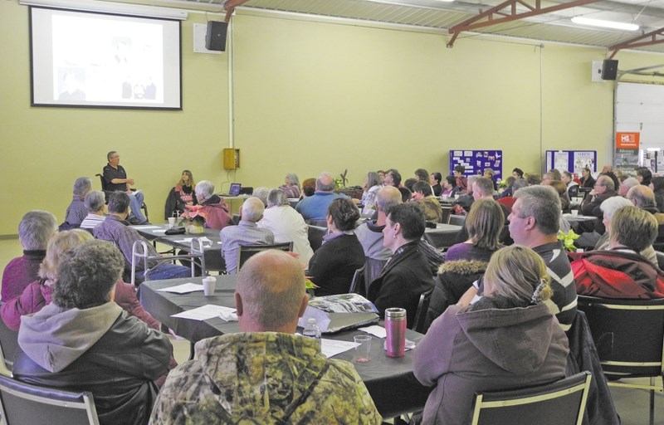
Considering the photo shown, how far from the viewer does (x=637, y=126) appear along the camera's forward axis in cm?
1828

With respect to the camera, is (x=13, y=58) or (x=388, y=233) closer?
(x=388, y=233)

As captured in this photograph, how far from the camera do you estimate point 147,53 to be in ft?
39.6

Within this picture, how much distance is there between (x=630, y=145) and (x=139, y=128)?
12871 mm

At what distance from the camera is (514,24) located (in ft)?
49.8

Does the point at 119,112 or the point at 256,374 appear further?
the point at 119,112

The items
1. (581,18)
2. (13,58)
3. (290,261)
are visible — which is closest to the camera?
(290,261)

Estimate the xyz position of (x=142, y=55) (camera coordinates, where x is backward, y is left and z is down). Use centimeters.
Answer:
(-1199, 339, -281)

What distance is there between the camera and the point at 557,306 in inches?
109

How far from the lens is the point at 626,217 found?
3.38 meters

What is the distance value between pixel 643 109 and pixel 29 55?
15366 mm

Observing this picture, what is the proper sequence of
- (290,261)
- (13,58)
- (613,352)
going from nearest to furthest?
1. (290,261)
2. (613,352)
3. (13,58)

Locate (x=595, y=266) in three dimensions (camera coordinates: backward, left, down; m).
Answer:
(-3.33, -1.31, 0.27)

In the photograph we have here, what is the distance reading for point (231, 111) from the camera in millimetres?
12984

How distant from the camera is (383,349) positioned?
8.54 feet

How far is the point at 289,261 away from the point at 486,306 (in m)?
0.73

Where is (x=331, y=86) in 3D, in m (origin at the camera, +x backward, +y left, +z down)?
(-13.94, 0.01, -2.61)

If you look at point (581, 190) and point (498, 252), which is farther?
point (581, 190)

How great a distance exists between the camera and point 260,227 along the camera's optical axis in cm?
582

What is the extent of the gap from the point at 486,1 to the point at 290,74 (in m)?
4.37

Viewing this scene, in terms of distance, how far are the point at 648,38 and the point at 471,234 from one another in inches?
638

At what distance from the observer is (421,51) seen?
1500cm

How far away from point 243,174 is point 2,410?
36.1 feet
